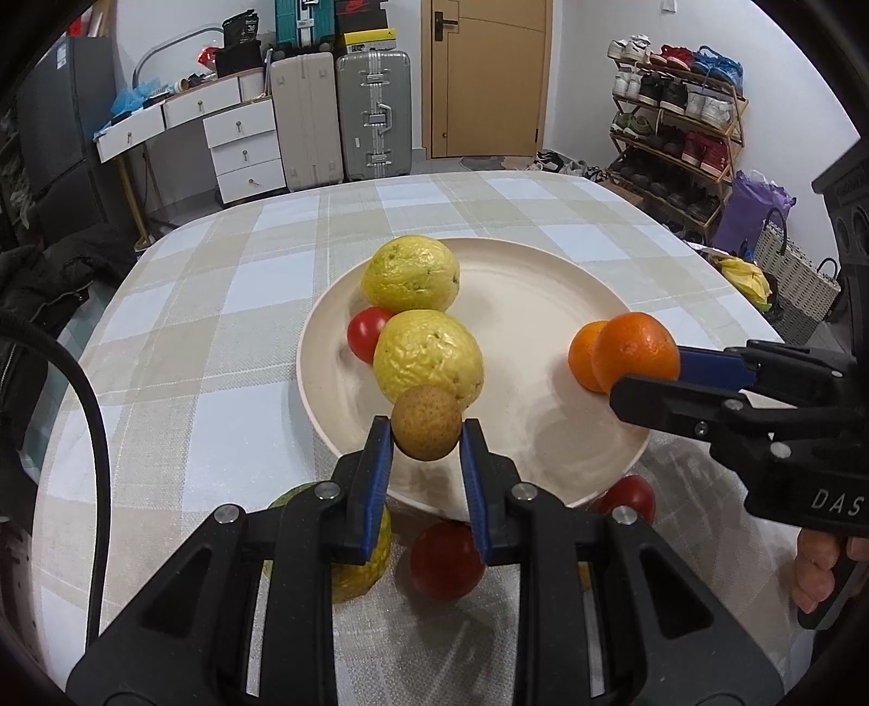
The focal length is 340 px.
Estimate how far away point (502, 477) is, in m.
0.087
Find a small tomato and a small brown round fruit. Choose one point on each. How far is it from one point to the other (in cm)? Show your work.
Small tomato: pixel (367, 333), depth: about 21.3 cm
Small brown round fruit: pixel (427, 422), depth: about 11.7 cm
Gap across the image: about 5.1 cm
Depth gap = 21.3 - 11.7 = 9.6 cm
Distance = sqrt(gap across the image^2 + depth gap^2) = sqrt(5.1^2 + 9.6^2) = 10.9 cm
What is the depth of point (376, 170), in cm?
225.7
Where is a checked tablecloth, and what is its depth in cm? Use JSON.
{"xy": [218, 353], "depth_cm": 23.8}
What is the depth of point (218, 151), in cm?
172.0
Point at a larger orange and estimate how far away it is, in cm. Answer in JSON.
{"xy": [635, 351], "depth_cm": 14.2}
